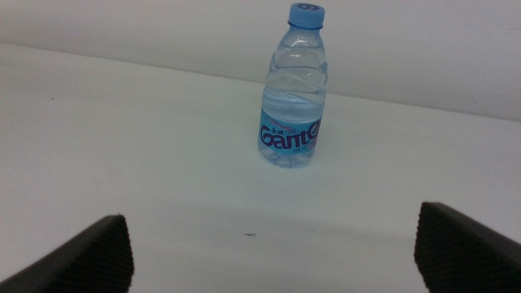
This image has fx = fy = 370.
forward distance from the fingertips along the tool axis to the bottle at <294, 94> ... 9.4 inches.
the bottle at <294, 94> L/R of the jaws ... Right.
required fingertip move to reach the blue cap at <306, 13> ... Right by 1.2 inches, up by 2.8 inches, forward by 8.8 inches.
